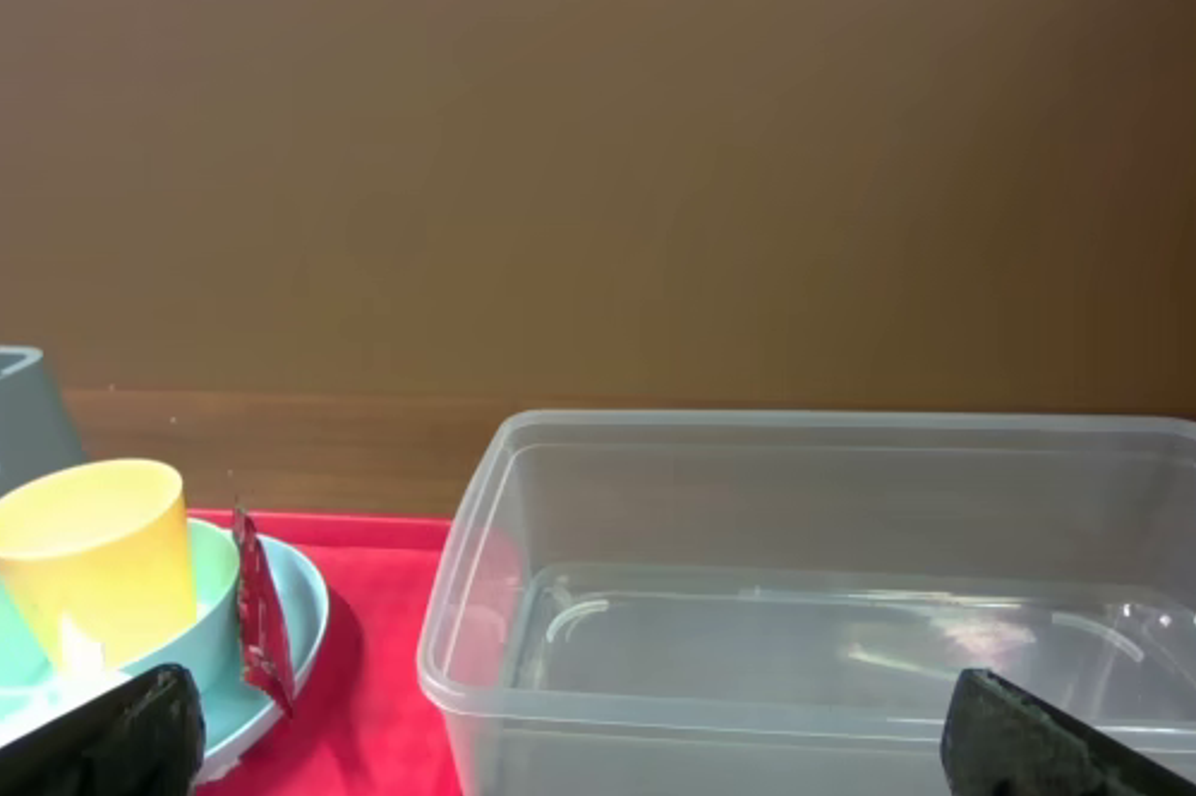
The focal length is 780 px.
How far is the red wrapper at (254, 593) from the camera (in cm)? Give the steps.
Actual span: about 8.5 cm
Edge pixels: (239, 508), (274, 702)
Span in the image = sqrt((274 - 239)^2 + (702 - 508)^2) = 197 px
Distance from the camera = focal length * actual span / span in the image = 780 * 8.5 / 197 = 33.7 cm
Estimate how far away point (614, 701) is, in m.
0.21
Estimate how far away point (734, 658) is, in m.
0.35
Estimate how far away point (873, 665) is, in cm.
34.5
